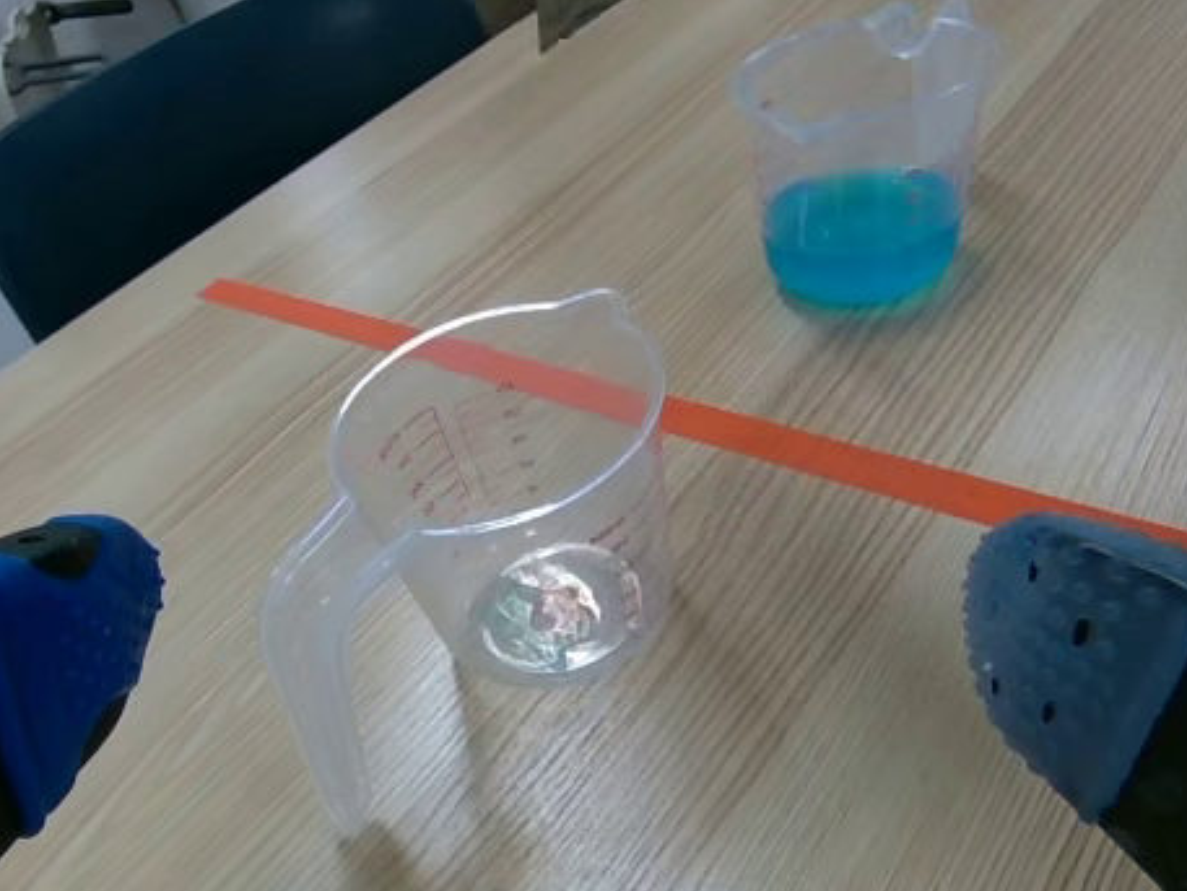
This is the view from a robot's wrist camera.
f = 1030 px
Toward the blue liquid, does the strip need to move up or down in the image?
Up
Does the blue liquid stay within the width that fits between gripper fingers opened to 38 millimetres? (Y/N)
N
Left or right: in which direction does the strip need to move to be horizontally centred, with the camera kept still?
Left
